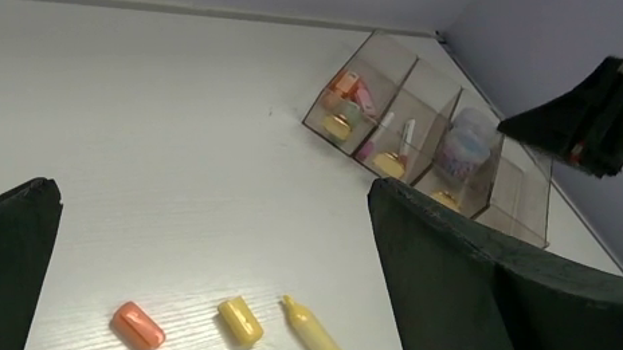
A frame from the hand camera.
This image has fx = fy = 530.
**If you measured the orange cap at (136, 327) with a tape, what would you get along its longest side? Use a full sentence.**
The real-world length of the orange cap at (136, 327) comes to approximately 4.3 cm.

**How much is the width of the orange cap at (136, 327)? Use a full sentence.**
The true width of the orange cap at (136, 327) is 2.5 cm.

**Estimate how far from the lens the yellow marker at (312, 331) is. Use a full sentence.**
From the look of it, the yellow marker at (312, 331) is 47.1 cm from the camera.

